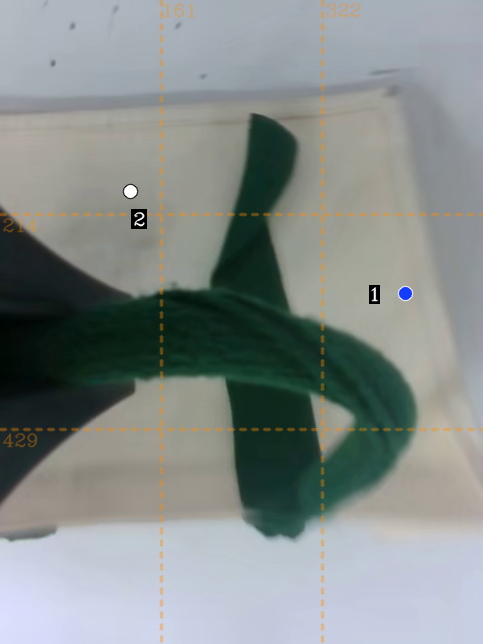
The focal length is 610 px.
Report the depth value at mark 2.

The depth is 37cm.

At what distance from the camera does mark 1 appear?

Roughly 36cm.

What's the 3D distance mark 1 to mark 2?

Estimated: 17cm.

